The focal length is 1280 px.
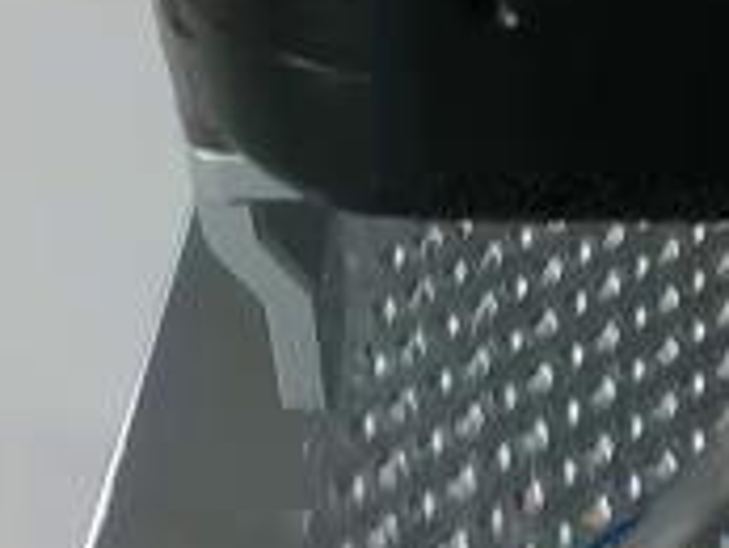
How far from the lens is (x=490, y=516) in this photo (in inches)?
14.03

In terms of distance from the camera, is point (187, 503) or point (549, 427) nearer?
point (187, 503)

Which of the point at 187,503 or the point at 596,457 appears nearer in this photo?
the point at 187,503

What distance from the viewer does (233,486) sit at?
1.139 feet

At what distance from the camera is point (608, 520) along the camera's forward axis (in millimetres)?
362

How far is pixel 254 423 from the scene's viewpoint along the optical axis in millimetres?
359

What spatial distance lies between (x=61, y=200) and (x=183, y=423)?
8.6 cm

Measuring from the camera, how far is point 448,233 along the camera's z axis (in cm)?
40.8

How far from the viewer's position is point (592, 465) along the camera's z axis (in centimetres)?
37.0

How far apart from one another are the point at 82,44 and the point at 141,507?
16.9cm

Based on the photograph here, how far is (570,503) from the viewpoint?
362 millimetres

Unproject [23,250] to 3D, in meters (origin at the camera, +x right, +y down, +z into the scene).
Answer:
(-0.099, -0.007, 0.384)

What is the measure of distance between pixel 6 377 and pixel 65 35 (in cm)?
13.0

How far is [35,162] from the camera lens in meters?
0.403

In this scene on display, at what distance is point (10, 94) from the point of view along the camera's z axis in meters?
0.417

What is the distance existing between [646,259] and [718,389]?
0.051 meters

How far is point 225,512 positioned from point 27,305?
8.5cm

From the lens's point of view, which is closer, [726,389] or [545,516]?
[545,516]

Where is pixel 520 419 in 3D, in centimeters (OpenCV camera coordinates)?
(4.6, 4.3, 37.4)

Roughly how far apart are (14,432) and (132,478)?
0.034 m

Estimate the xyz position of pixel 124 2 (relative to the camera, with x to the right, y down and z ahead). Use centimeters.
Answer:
(-8.1, -9.2, 44.8)
